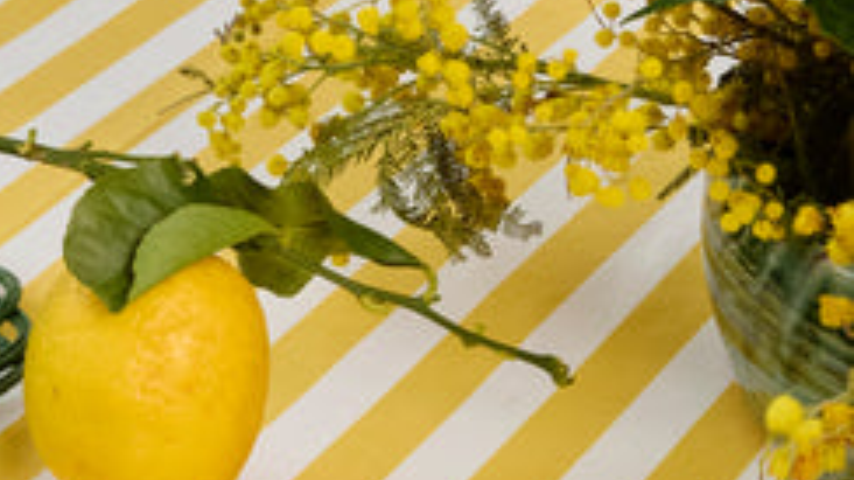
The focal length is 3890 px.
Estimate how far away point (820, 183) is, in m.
1.256
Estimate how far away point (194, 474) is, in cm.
123.7
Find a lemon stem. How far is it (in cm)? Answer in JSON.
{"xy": [362, 292], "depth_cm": 122.0}
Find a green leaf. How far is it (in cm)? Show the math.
Position in the image: (190, 240)
Endpoints: (134, 268), (260, 215)
Span in the image = sqrt((260 - 134)^2 + (268 - 215)^2) = 137 px
Actual span: about 4.2 cm
Depth = focal length * actual span / span in the image = 3890 * 4.2 / 137 = 119.3 cm
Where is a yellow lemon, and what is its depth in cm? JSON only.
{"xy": [148, 394], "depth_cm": 121.5}
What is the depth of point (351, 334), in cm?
139.6
